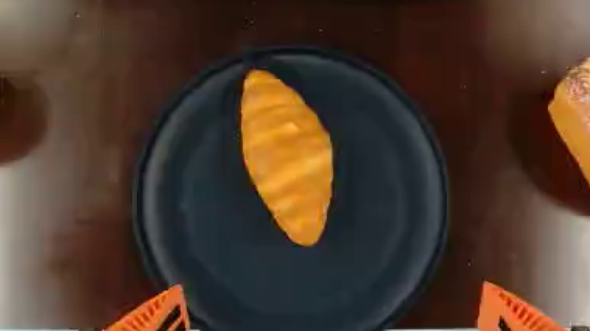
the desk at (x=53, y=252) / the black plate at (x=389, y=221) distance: 29 cm
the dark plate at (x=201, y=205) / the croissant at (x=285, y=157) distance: 9 cm
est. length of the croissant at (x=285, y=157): 13 cm
